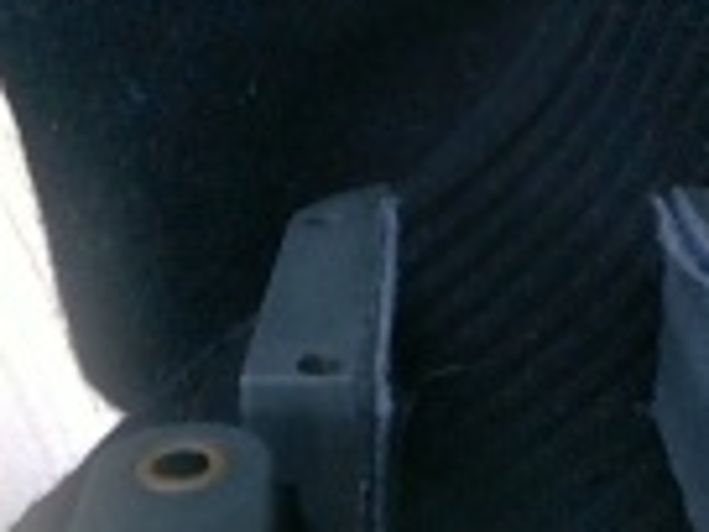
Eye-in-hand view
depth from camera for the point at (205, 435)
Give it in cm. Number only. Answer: 7.2
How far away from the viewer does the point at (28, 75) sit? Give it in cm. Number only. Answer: 10.8
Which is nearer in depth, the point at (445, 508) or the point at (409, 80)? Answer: point at (445, 508)
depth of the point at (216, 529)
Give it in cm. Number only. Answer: 6.4
